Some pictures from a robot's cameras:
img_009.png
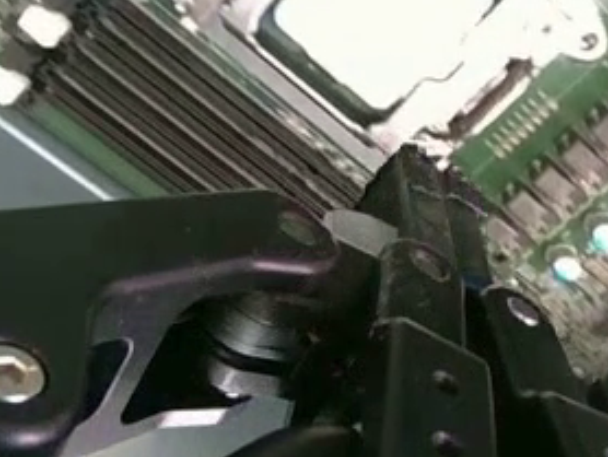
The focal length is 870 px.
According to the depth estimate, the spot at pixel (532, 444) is 10 cm from the camera.
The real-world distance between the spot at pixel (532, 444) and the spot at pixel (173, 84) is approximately 16 cm.
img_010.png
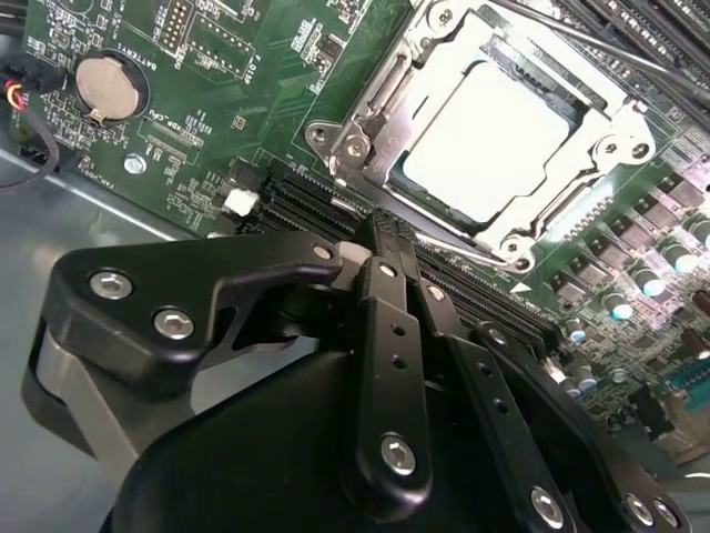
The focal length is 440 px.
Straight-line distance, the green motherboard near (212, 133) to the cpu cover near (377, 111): 6 cm.
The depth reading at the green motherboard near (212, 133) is 15 cm.
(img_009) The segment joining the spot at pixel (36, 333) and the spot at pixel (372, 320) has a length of 4 cm.
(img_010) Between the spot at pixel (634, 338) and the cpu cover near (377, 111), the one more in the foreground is the cpu cover near (377, 111).
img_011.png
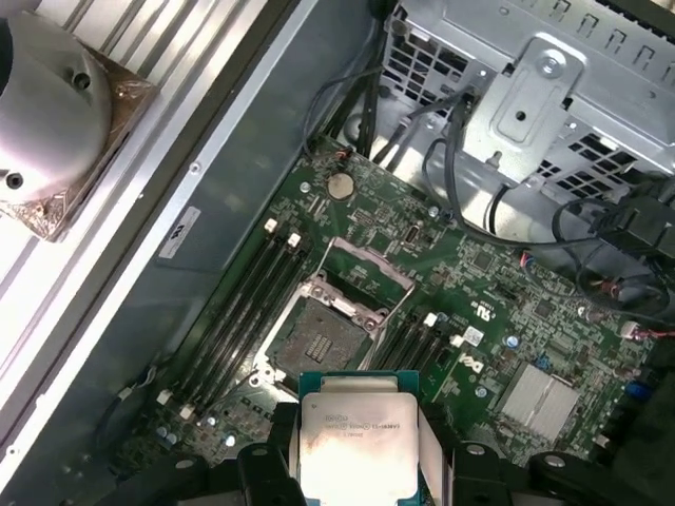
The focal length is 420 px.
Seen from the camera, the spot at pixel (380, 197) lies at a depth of 32 cm.
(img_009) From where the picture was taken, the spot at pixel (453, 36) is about 22 cm away.
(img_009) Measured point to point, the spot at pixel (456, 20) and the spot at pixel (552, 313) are 10 cm apart.
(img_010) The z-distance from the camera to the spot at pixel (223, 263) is 9 cm.
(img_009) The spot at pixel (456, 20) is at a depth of 21 cm.
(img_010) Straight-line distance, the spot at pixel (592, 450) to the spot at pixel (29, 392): 11 cm.
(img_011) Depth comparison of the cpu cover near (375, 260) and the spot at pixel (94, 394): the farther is the cpu cover near (375, 260).
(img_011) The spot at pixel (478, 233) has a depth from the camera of 31 cm.
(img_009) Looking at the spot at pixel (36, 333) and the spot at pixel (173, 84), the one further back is the spot at pixel (173, 84).
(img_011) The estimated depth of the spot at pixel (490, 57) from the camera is 25 cm.
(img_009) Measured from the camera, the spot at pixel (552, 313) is 26 cm away.
